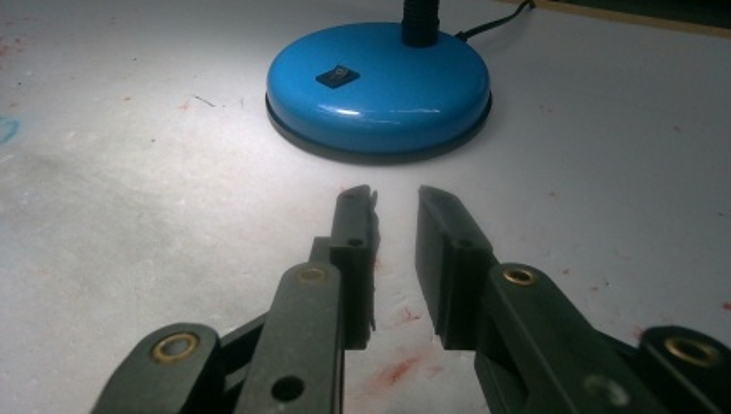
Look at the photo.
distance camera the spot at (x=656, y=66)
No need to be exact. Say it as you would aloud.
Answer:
twenty-eight centimetres
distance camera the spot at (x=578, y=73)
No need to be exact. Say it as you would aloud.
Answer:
twenty-seven centimetres
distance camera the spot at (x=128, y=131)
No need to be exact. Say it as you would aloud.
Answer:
twenty-two centimetres
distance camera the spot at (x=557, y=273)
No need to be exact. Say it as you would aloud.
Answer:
fifteen centimetres
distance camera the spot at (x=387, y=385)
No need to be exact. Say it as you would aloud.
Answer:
twelve centimetres
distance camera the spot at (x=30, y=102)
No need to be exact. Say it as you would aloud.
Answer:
twenty-five centimetres
